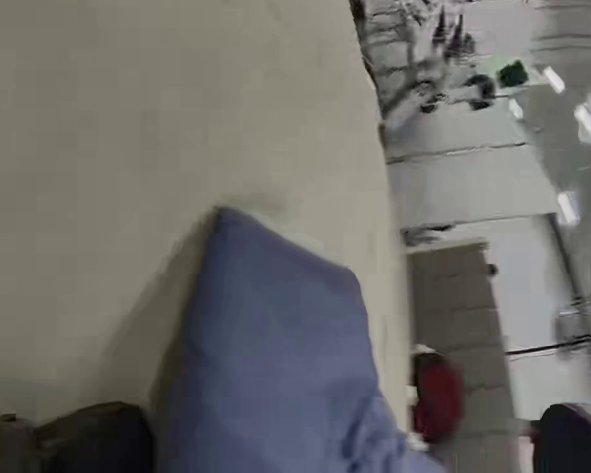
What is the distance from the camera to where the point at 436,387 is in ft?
3.247

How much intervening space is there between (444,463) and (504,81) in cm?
263.2

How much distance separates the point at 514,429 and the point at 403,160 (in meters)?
3.163

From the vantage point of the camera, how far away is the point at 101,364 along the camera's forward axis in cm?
9.1

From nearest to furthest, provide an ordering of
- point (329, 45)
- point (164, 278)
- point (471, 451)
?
point (164, 278) < point (329, 45) < point (471, 451)

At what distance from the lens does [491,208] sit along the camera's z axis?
287.5 centimetres

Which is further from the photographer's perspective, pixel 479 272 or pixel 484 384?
pixel 479 272

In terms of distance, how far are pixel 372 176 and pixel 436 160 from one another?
3.081 metres

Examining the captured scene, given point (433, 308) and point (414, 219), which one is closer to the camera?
point (433, 308)

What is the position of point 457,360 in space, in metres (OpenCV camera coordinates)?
(0.557, 0.440, 1.143)

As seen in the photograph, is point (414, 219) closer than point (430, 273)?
No

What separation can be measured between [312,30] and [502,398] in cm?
118.3

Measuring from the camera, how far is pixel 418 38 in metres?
3.336

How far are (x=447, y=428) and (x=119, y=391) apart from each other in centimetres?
111.3

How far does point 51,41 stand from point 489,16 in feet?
21.319

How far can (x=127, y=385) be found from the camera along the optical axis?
0.098 m

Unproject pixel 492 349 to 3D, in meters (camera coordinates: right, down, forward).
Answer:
(0.684, 0.405, 1.116)

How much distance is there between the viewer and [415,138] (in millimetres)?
3842

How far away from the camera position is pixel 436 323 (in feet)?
4.172

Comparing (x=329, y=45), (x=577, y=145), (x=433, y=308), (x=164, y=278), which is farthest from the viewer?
(x=577, y=145)

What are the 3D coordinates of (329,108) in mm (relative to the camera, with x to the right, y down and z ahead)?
(39, -157, 426)

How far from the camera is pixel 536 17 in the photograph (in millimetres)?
4347

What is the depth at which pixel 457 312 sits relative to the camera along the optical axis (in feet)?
4.159
